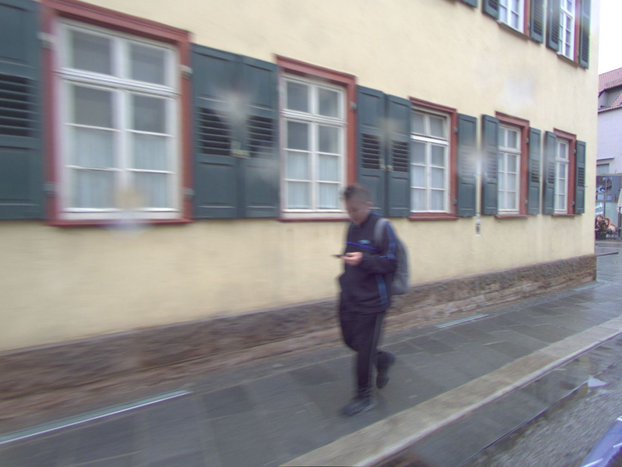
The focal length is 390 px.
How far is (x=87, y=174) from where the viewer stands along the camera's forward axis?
3.16m

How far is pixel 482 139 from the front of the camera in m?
6.06

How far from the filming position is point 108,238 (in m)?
3.13

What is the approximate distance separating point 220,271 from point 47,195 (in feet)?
4.80

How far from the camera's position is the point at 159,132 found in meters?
3.44

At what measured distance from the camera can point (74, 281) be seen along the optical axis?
2967 mm

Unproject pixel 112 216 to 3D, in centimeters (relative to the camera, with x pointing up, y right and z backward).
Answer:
(14, -163, -321)

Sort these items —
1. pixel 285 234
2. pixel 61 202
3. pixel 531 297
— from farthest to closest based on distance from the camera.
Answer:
pixel 531 297 → pixel 285 234 → pixel 61 202

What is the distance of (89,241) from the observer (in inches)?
120

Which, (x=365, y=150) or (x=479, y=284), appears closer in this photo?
(x=365, y=150)

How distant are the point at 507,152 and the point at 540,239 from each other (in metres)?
1.84

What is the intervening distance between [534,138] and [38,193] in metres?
7.48

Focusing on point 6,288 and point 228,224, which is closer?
point 6,288

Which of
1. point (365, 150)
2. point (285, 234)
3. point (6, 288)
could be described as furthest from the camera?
point (365, 150)

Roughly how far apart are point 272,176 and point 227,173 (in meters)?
0.48

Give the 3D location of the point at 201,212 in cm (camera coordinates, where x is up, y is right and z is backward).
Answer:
(18, -98, -350)

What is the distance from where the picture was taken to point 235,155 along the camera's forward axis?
3659 mm

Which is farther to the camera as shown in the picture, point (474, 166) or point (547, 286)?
point (547, 286)

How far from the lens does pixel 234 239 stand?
148 inches

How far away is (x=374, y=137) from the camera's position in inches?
183

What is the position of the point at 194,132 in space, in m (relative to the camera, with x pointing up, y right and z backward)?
(0.86, -1.02, -3.41)

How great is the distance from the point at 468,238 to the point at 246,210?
378 cm

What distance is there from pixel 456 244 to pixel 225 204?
12.1 ft
